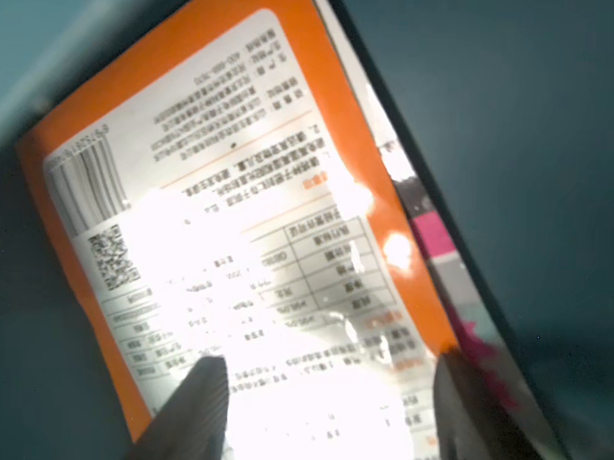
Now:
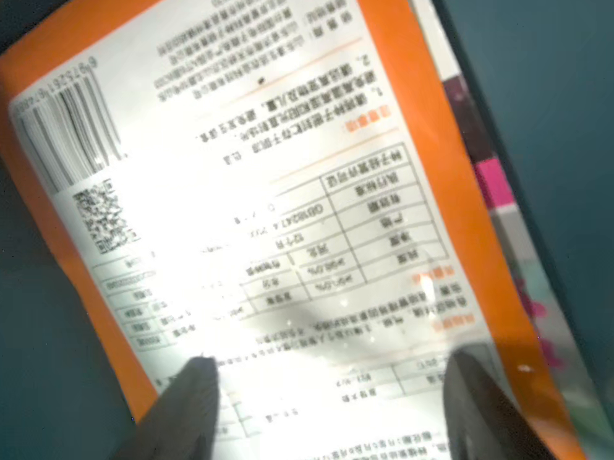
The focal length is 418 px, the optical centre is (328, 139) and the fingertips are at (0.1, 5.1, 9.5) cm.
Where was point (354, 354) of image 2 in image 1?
[320, 391]
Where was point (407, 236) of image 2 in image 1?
[359, 283]
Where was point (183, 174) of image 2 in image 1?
[173, 222]
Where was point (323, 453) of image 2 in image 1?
out of view
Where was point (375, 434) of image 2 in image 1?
out of view
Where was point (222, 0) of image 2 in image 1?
[202, 79]
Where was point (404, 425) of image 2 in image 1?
out of view
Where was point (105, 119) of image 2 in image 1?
[113, 175]
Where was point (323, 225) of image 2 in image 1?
[287, 271]
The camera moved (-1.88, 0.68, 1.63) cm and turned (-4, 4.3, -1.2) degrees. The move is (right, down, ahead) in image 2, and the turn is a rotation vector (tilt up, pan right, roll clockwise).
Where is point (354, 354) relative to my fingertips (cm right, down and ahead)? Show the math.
Same point in image 1: (320, 391)
Lens distortion: small
Without the rotation = (320, 391) rotated by (4, -4.3, 1.2) degrees = (285, 353)
Parallax in x = 285 - 354 = -69 px
Pixels from centre = 285 - 328 = -43 px
Depth = (focal length · move right - pixels from centre · move ahead) / parallax = (418 · (-1.88) - (-43) · 1.63) / (-69) = (-785.84 - (-70.09)) / (-69) = -715.75 / (-69) = 10.4 cm
Right of the camera ≈ 0.7 cm
Down from the camera ≈ 5.0 cm
Offset = (right, down, depth) - fingertips = (0.7, 5.0, 10.4) - (0.1, 5.1, 9.5) = (0.6, -0.1, 0.9) cm
Between the fingers? maybe
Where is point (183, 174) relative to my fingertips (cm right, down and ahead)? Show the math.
Same point in image 1: (173, 222)
Lens distortion: small
Without the rotation = (173, 222) rotated by (4, -4.3, 1.2) degrees = (137, 190)
Parallax in x = 137 - 183 = -46 px
Pixels from centre = 137 - 328 = -191 px
Depth = (focal length · move right - pixels from centre · move ahead) / parallax = (418 · (-1.88) - (-191) · 1.63) / (-46) = (-785.84 - (-311.33)) / (-46) = -474.51 / (-46) = 10.3 cm
Right of the camera = (x - centre x) · depth / focal length = (183 - 328) · 10.3 / 418 = -3.6 cm
Down from the camera = (y - centre y) · depth / focal length = (174 - 139) · 10.3 / 418 = 0.9 cm
Offset = (right, down, depth) - fingertips = (-3.6, 0.9, 10.3) - (0.1, 5.1, 9.5) = (-3.7, -4.2, 0.8) cm
Between the fingers? no
